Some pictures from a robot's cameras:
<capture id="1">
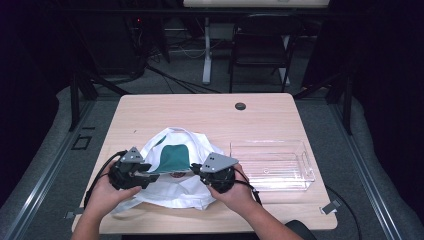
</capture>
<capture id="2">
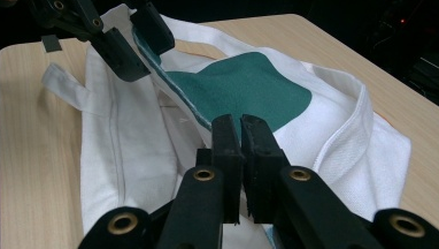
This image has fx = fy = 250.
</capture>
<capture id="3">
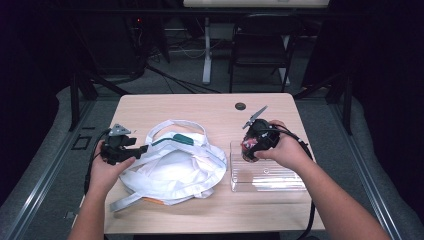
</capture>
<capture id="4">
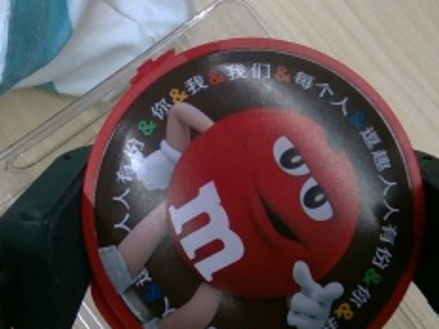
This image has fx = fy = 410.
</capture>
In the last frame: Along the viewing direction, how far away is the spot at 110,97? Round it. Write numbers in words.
Twenty-three centimetres
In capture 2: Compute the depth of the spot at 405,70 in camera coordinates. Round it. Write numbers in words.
One hundred thirty-seven centimetres
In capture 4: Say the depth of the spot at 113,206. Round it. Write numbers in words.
Seven centimetres
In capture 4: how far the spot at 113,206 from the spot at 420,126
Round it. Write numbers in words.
Twenty-five centimetres
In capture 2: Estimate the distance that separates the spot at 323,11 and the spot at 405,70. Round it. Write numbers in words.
Fifty-five centimetres
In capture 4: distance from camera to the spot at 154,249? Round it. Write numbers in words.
Seven centimetres
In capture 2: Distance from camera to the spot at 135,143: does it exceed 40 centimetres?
No
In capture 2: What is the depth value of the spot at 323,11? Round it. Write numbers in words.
One hundred thirty-seven centimetres
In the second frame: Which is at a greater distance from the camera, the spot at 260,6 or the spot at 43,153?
The spot at 260,6
